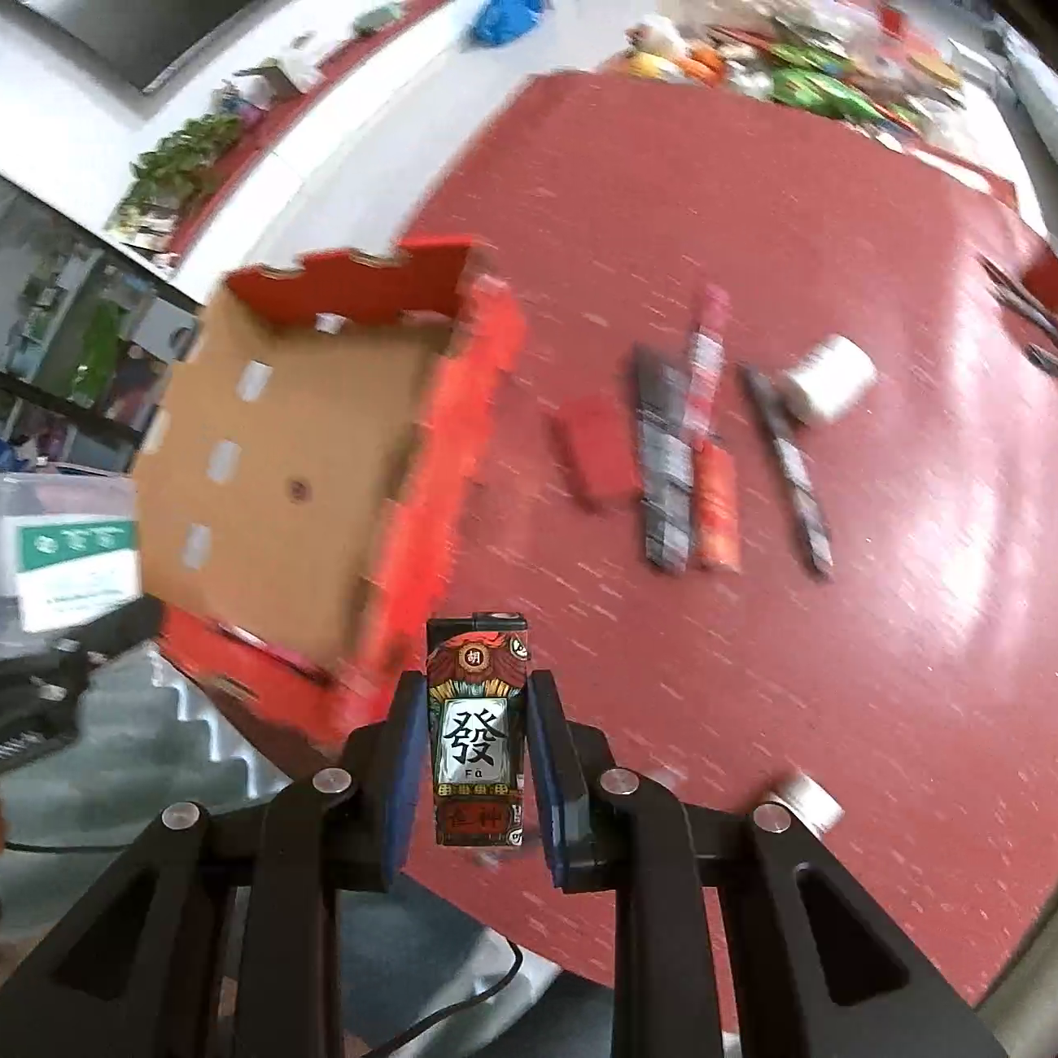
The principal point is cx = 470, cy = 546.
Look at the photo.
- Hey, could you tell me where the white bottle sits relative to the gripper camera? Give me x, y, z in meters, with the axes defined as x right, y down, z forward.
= [0.200, -0.103, 0.220]
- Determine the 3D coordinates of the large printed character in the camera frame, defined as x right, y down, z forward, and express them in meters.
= [0.000, 0.040, 0.111]
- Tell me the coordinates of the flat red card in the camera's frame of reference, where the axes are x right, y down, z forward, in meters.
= [0.069, -0.061, 0.285]
